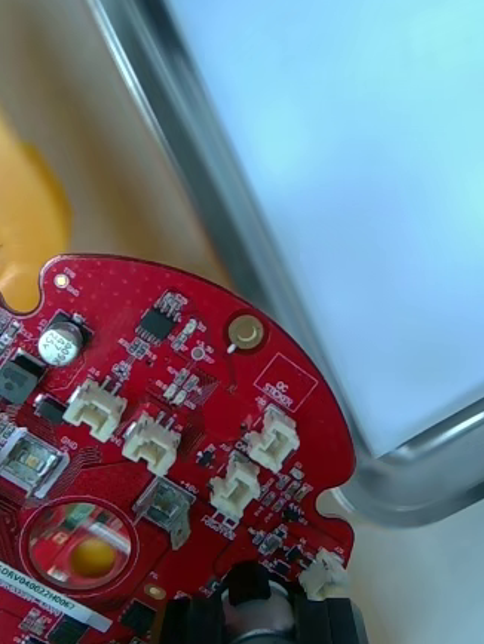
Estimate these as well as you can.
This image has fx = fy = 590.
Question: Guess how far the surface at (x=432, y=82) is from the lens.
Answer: About 21.4 cm.

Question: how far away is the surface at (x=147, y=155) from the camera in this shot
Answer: Maybe 21.0 cm.

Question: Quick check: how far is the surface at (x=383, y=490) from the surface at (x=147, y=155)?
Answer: I get 16.3 cm.

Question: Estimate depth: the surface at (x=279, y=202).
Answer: It's 21.8 cm away.

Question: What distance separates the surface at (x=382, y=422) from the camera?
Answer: It's roughly 25.2 cm from the lens.

